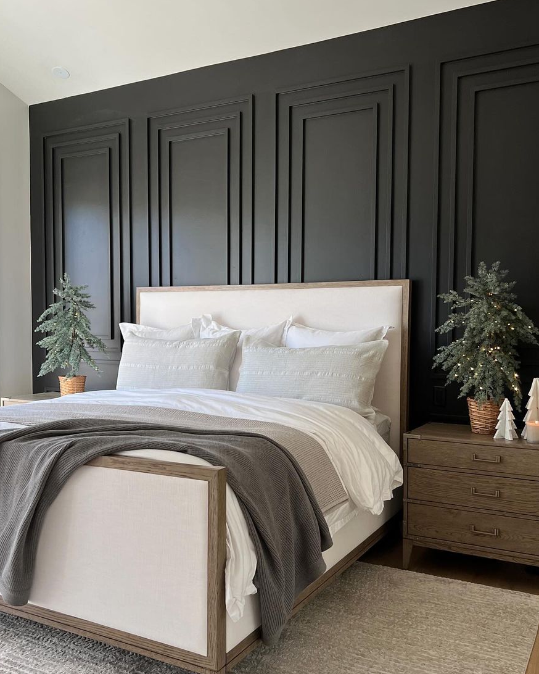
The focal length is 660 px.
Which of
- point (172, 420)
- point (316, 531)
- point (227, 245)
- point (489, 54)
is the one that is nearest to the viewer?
point (316, 531)

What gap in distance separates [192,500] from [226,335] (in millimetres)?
2071

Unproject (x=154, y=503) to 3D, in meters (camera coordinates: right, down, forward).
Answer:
(-0.34, 0.49, 1.92)

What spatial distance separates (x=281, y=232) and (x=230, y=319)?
63 centimetres

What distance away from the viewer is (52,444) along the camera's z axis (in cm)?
215

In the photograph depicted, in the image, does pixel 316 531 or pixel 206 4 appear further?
pixel 206 4

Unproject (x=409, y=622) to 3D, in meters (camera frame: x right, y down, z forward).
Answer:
(0.54, 1.09, 2.52)

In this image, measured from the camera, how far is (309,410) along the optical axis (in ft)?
9.69

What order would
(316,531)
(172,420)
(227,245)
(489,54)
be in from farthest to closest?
(227,245) > (489,54) > (172,420) > (316,531)

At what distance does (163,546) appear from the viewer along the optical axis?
6.25ft

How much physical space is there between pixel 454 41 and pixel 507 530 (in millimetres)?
2525

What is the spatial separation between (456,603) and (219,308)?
7.44 ft

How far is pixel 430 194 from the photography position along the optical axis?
370 centimetres

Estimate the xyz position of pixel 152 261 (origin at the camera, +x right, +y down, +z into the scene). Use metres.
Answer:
(-0.82, -0.53, 4.65)

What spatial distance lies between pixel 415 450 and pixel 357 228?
141 centimetres

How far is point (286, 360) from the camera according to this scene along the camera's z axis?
347 cm

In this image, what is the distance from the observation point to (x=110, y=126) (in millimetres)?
4789

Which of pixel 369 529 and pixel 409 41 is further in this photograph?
pixel 409 41

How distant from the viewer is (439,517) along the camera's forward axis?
121 inches

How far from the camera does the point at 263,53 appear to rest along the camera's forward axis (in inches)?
165

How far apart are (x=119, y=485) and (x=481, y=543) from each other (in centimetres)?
180

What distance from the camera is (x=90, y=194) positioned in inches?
193
